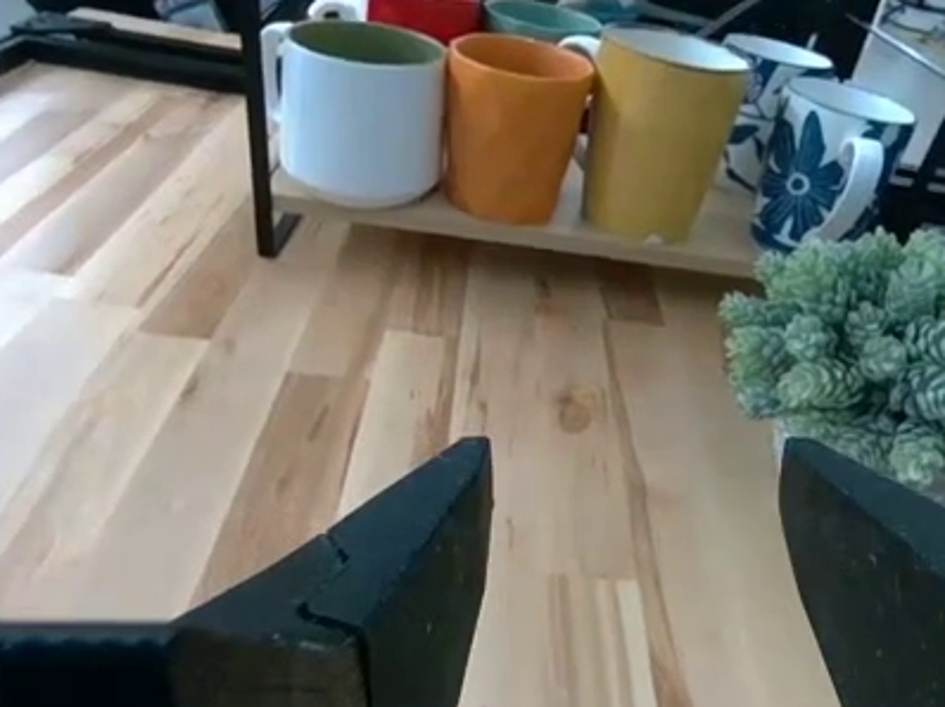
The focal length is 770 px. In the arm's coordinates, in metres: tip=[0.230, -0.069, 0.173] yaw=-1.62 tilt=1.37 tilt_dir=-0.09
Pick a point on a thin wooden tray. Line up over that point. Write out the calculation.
Thin wooden tray: pixel (718, 252)
Where the gripper would land: below the image
Offset right in the image ~ 0.111 m
Offset up in the image ~ 0.390 m
Image right, in the arm's axes = (cos(yaw), sin(yaw)) = (cos(-1.62), sin(-1.62)) = (-0.049, -0.999)
Image up, in the arm's axes = (-sin(yaw), cos(yaw)) = (0.999, -0.049)
Move = offset right * image right + offset up * image up = 0.111 * (-0.049, -0.999) + 0.390 * (0.999, -0.049) = (0.384, -0.130) m
Goal = tip + move = (0.230, -0.069) + (0.384, -0.130) = (0.614, -0.199) m
Distance to move = sqrt(0.384**2 + (-0.130)**2) = 0.405 m
Lined up before the move (within 0.02 m)? 0.405 >= 0.02, so no
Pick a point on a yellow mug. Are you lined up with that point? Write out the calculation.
Yellow mug: pixel (670, 88)
Where the gripper would land: below the image
Offset right in the image ~ 0.050 m
Offset up in the image ~ 0.368 m
Image right, in the arm's axes = (cos(yaw), sin(yaw)) = (cos(-1.62), sin(-1.62)) = (-0.049, -0.999)
Image up, in the arm's axes = (-sin(yaw), cos(yaw)) = (0.999, -0.049)
Move = offset right * image right + offset up * image up = 0.050 * (-0.049, -0.999) + 0.368 * (0.999, -0.049) = (0.365, -0.068) m
Goal = tip + move = (0.230, -0.069) + (0.365, -0.068) = (0.595, -0.137) m
Distance to move = sqrt(0.365**2 + (-0.068)**2) = 0.371 m
Lined up (within 0.02 m)? 0.371 >= 0.02, so no
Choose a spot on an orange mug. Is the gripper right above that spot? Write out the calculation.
Orange mug: pixel (516, 81)
Where the gripper would land: below the image
Offset right in the image ~ -0.038 m
Offset up in the image ~ 0.363 m
Image right, in the arm's axes = (cos(yaw), sin(yaw)) = (cos(-1.62), sin(-1.62)) = (-0.049, -0.999)
Image up, in the arm's axes = (-sin(yaw), cos(yaw)) = (0.999, -0.049)
Move = offset right * image right + offset up * image up = -0.038 * (-0.049, -0.999) + 0.363 * (0.999, -0.049) = (0.364, 0.020) m
Goal = tip + move = (0.230, -0.069) + (0.364, 0.020) = (0.594, -0.049) m
Distance to move = sqrt(0.364**2 + 0.020**2) = 0.365 m
Lined up (within 0.02 m)? 0.365 >= 0.02, so no
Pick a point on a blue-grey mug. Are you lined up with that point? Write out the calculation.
Blue-grey mug: pixel (844, 129)
Where the gripper would land: below the image
Offset right in the image ~ 0.158 m
Offset up in the image ~ 0.373 m
Image right, in the arm's axes = (cos(yaw), sin(yaw)) = (cos(-1.62), sin(-1.62)) = (-0.049, -0.999)
Image up, in the arm's axes = (-sin(yaw), cos(yaw)) = (0.999, -0.049)
Move = offset right * image right + offset up * image up = 0.158 * (-0.049, -0.999) + 0.373 * (0.999, -0.049) = (0.365, -0.176) m
Goal = tip + move = (0.230, -0.069) + (0.365, -0.176) = (0.595, -0.245) m
Distance to move = sqrt(0.365**2 + (-0.176)**2) = 0.405 m
Lined up (within 0.02 m)? 0.405 >= 0.02, so no
